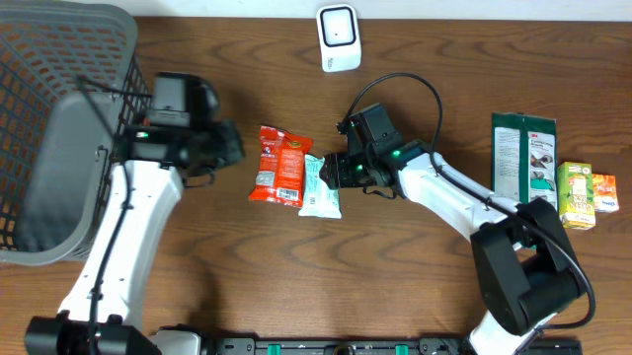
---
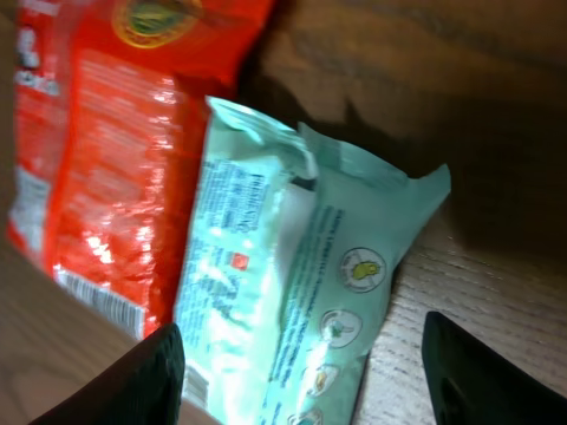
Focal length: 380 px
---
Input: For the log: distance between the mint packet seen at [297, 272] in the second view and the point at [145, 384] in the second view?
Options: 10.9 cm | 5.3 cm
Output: 5.3 cm
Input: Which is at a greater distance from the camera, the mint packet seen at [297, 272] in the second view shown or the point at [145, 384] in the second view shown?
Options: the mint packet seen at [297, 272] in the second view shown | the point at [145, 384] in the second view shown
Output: the mint packet seen at [297, 272] in the second view shown
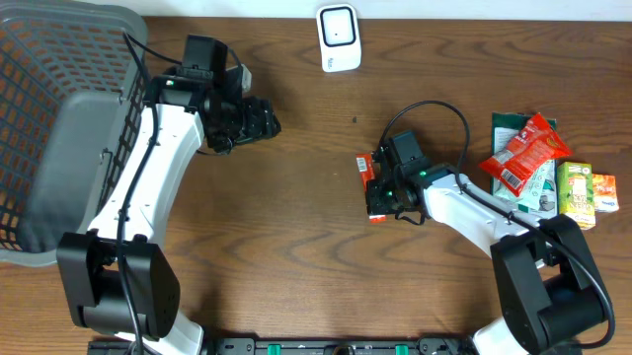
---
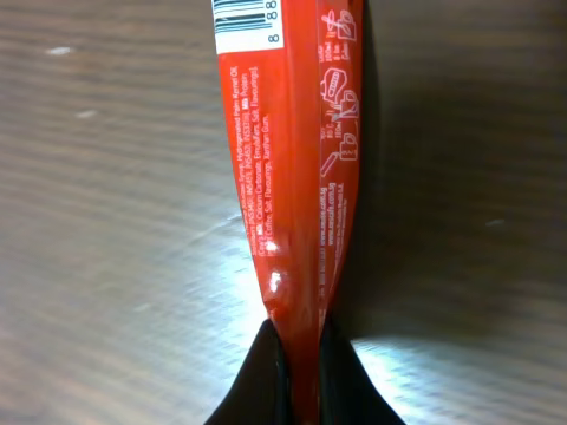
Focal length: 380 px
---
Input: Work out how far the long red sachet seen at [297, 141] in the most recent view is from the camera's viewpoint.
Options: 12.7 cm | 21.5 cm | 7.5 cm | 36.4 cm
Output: 7.5 cm
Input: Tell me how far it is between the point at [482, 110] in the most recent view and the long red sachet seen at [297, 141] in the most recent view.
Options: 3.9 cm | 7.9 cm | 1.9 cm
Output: 3.9 cm
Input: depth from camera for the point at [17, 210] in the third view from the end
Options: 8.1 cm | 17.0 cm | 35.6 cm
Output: 17.0 cm
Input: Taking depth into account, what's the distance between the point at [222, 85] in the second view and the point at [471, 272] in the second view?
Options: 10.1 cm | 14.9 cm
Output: 10.1 cm
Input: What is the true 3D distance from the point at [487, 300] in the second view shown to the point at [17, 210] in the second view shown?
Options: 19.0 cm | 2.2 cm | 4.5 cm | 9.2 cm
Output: 19.0 cm
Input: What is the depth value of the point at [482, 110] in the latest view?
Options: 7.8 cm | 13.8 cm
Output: 7.8 cm
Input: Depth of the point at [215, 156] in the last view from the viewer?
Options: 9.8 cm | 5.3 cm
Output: 9.8 cm
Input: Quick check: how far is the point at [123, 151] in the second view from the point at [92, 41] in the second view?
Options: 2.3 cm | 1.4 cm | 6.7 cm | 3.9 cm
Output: 3.9 cm
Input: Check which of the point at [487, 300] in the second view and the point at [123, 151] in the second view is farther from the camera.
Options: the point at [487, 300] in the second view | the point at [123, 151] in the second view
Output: the point at [123, 151] in the second view
